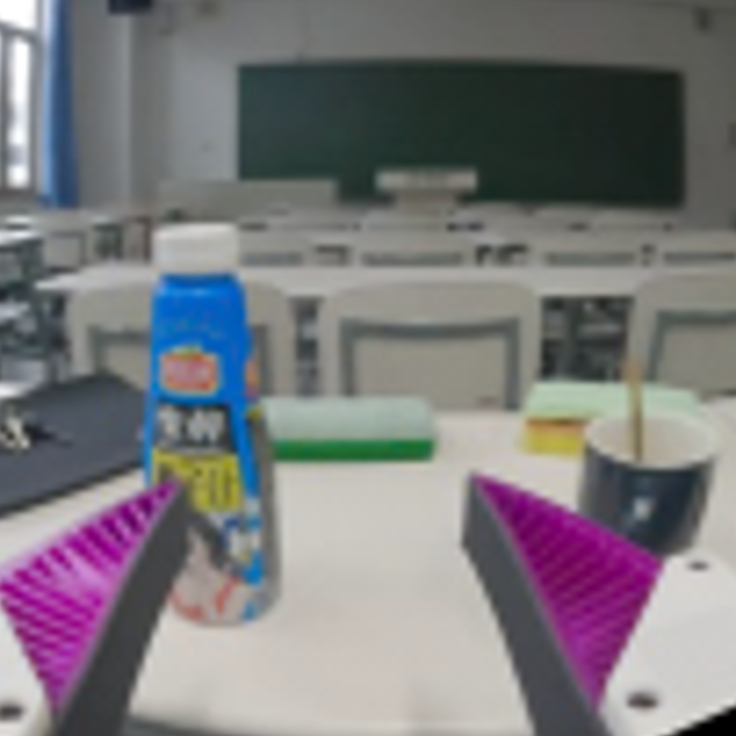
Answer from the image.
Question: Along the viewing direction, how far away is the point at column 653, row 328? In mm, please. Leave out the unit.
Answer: 1240

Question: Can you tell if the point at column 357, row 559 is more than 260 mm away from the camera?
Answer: Yep

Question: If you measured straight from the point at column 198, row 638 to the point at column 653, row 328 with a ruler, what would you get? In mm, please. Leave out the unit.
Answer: 1178

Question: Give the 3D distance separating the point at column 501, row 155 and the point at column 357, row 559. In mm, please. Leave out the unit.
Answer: 6162

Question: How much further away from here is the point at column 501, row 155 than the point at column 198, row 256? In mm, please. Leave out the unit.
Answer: 5695

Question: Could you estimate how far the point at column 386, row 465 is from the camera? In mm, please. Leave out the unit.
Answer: 522

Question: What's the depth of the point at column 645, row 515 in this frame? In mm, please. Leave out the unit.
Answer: 300

